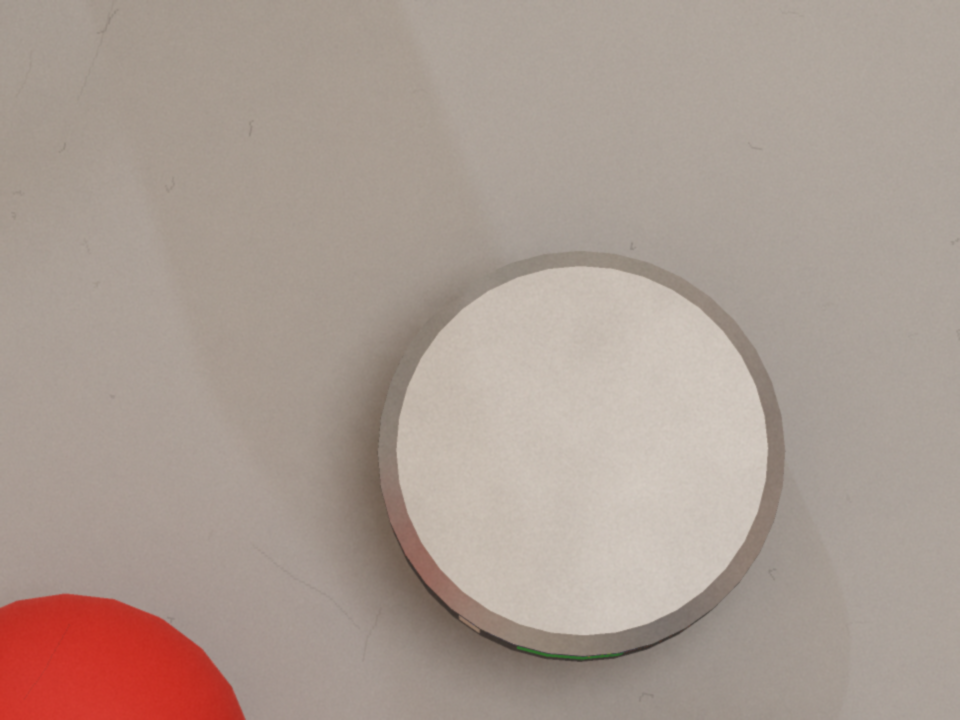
The distance of the spot at (106, 151) from the can at (580, 455) is about 13.1 cm.
Measured in 3D, the distance from the spot at (700, 307) to the spot at (710, 373) is 1.4 cm.
The straight-line distance between the spot at (390, 156) and the spot at (40, 685) is 15.2 cm.
